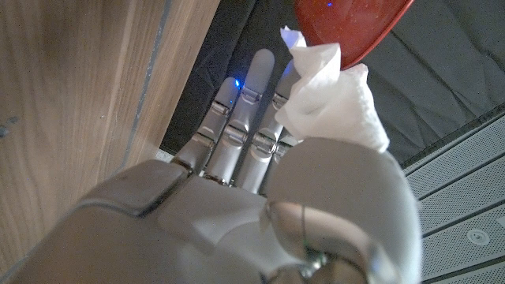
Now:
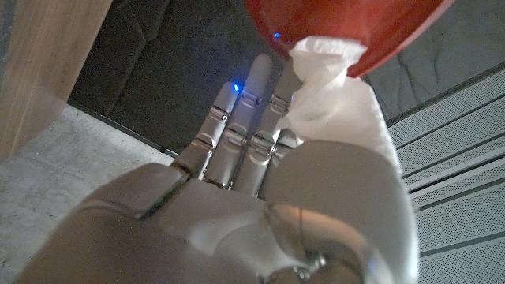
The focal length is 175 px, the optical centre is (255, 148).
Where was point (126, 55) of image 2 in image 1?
[200, 103]
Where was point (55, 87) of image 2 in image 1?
[156, 135]
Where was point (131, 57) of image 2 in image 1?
[203, 104]
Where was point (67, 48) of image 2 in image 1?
[166, 105]
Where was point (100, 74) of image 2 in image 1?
[182, 122]
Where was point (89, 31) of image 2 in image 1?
[178, 90]
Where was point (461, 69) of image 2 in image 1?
out of view
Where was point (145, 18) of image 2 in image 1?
[214, 72]
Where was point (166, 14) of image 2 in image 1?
[229, 64]
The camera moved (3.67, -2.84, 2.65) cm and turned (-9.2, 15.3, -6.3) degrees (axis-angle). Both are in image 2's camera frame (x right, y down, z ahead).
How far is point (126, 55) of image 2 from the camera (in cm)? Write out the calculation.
In image 1: (200, 103)
Lens distortion: small, but non-square pixels can throw off triangulation
Depth by eye ≈ 50.6 cm
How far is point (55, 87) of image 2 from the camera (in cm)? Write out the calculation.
In image 1: (156, 135)
Lens distortion: small
Corrected for the turn = (156, 135) rotated by (9.2, -15.3, 6.3) degrees = (80, 83)
Shift in x = 80 - 55 = 25 px
Pixels from centre = 80 - 255 = -175 px
Depth = (focal length · move right - pixels from centre · move ahead) / shift = (175 · 3.67 - (-175) · 2.65) / 25 = (642.25 - (-463.75)) / 25 = 1106 / 25 = 44.2 cm
